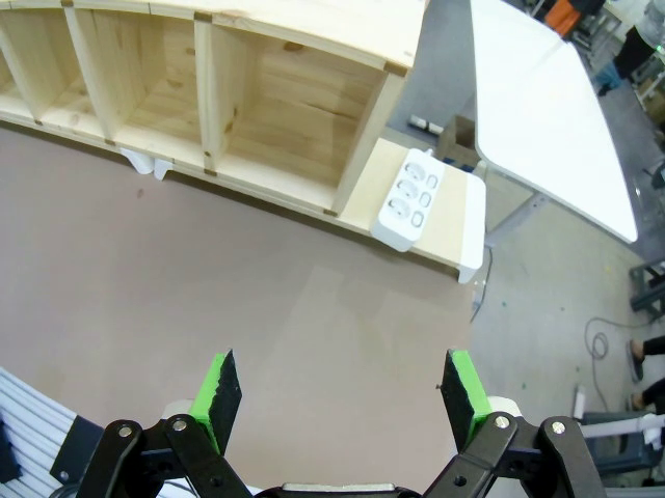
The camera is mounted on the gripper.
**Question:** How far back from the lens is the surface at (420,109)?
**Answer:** 7.2 feet, roughly.

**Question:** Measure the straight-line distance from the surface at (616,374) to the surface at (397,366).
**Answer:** The distance is about 6.8 feet.

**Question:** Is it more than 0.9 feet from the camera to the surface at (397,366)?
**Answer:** Yes

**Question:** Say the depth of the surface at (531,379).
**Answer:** Estimated at 5.3 feet.

